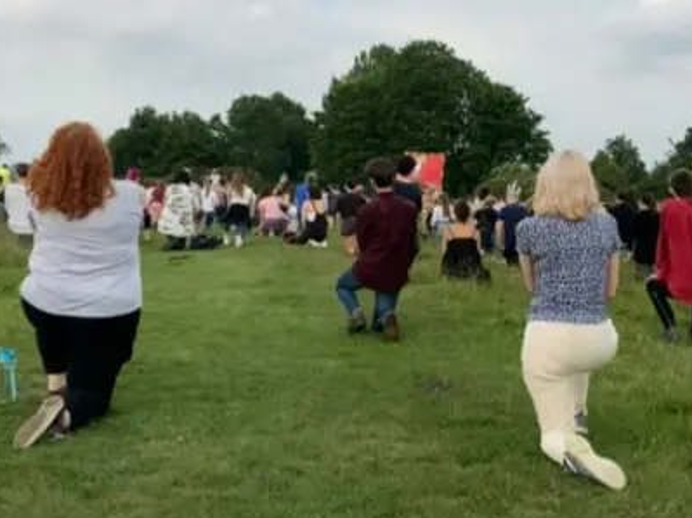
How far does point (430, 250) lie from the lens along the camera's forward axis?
23094 millimetres

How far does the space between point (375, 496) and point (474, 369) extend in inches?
153

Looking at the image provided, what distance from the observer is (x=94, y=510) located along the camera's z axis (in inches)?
211

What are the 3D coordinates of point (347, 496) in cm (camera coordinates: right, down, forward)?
(1, 118, 554)

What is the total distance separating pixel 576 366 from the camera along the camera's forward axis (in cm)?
624

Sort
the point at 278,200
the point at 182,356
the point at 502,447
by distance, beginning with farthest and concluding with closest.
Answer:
the point at 278,200, the point at 182,356, the point at 502,447

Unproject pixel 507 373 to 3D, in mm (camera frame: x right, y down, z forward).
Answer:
(1332, 946, 9154)

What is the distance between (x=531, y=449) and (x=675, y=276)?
5250mm

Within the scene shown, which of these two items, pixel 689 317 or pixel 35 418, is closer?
pixel 35 418

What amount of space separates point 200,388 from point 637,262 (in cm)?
1097

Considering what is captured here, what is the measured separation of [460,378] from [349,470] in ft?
9.58

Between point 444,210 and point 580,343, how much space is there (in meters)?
21.5

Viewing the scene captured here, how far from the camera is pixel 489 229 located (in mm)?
24500

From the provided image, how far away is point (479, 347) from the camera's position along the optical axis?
34.2 feet

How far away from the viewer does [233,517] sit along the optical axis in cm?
522

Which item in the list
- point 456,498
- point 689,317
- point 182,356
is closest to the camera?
point 456,498

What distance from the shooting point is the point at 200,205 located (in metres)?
26.3

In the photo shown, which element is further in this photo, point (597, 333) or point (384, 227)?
point (384, 227)

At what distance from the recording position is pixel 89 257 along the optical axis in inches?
279

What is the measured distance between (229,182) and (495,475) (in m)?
20.9

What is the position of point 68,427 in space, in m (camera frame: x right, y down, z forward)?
(-1.68, 1.02, 6.88)

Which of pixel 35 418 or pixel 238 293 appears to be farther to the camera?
pixel 238 293

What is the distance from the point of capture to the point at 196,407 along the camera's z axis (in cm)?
763
